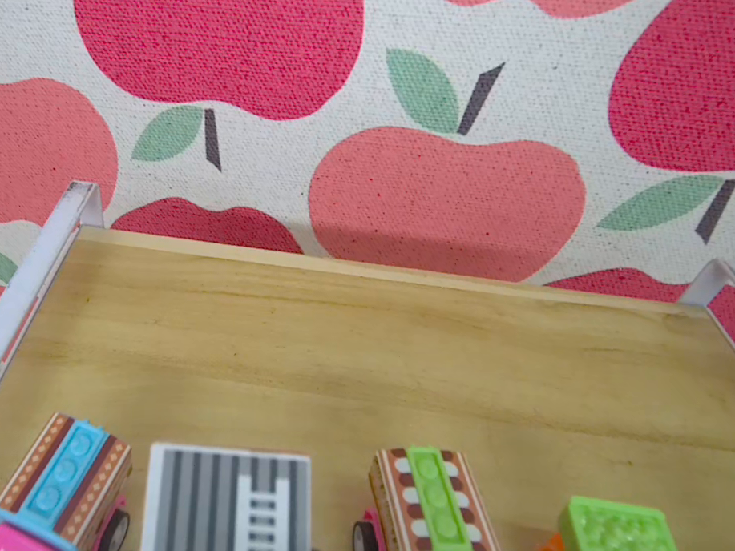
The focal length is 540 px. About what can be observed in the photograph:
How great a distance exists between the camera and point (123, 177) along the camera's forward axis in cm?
39.2

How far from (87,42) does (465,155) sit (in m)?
0.268

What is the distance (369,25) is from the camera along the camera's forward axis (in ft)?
1.124

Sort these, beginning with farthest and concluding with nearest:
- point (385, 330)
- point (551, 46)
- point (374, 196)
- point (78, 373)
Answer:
point (374, 196) → point (551, 46) → point (385, 330) → point (78, 373)

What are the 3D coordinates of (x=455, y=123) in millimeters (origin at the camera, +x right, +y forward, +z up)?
(53, 385, 94)

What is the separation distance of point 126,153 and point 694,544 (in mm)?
371

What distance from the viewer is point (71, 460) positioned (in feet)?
0.414

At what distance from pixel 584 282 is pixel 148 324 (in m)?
0.356

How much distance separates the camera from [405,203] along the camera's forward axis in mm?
419

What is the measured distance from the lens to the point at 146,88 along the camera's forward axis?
0.353m

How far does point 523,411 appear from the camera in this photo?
0.222 meters

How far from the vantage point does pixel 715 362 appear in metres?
0.264

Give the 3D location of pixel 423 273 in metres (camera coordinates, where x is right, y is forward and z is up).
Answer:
(0.023, 0.266, 0.001)

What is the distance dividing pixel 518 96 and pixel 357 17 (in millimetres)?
112

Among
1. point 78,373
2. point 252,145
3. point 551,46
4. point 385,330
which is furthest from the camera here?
point 252,145

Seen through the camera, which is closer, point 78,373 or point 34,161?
point 78,373

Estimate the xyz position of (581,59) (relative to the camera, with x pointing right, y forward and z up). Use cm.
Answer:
(11.9, 36.6, 12.0)

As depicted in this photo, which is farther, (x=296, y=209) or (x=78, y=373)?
(x=296, y=209)

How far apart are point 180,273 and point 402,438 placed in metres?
0.112

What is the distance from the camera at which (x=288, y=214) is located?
42.1cm

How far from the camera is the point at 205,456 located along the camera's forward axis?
8.3cm

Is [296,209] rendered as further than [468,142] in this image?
Yes

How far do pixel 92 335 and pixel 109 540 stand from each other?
0.083 metres
